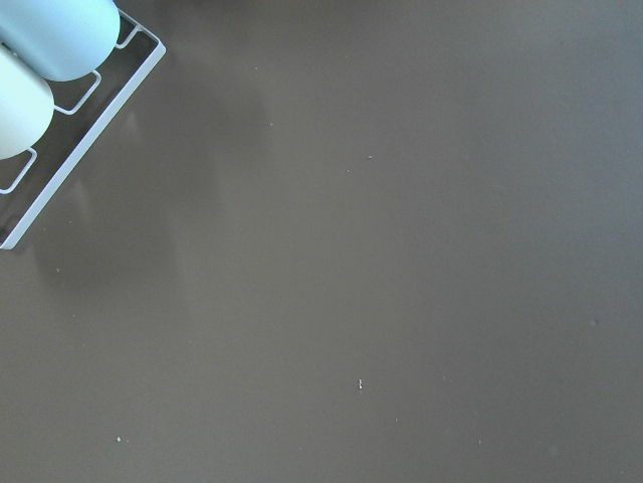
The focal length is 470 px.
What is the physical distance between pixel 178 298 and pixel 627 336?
379 mm

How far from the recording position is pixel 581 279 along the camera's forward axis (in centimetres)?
39.2

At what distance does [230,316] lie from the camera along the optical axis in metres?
0.400

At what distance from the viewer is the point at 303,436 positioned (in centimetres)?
39.0

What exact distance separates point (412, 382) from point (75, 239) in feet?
1.034

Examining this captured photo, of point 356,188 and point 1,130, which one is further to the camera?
point 356,188

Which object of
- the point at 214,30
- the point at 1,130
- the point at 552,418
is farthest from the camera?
the point at 214,30

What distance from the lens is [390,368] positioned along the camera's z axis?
1.286 ft

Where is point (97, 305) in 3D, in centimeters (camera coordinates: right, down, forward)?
(-19.4, 5.3, 40.4)

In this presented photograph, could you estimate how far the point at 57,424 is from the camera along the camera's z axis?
0.397 meters

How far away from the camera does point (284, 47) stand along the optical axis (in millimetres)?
415

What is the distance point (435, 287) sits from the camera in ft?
1.298

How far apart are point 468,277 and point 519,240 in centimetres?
5.3

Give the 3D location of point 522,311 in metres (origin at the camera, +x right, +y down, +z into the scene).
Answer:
(0.168, 0.056, 0.392)

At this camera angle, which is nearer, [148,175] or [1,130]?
[1,130]

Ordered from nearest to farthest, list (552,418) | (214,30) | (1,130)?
1. (1,130)
2. (552,418)
3. (214,30)

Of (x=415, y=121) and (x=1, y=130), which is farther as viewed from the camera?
(x=415, y=121)

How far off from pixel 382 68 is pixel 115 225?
272 millimetres

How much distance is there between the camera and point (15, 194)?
0.412 m

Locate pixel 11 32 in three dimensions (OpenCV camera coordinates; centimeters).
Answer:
(-19.7, -13.4, 29.5)

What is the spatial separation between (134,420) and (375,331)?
0.218m

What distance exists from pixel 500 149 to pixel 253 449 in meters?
0.329

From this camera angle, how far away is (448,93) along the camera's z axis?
407 millimetres
